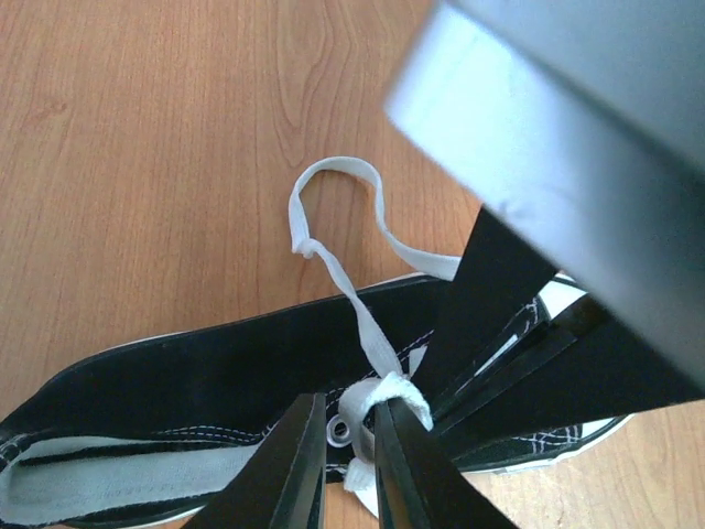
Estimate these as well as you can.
Using the camera on my hand, how far up or down is the shoe located at (143, 429) from where I point? Target offset 33 mm down.
How far forward must the end effector still travel before its fingertips draw level with the shoe located at (143, 429)? 29 mm ahead.
Test item: indicate whether the shoe located at (143, 429) is located left or right of the gripper. Easy: left.
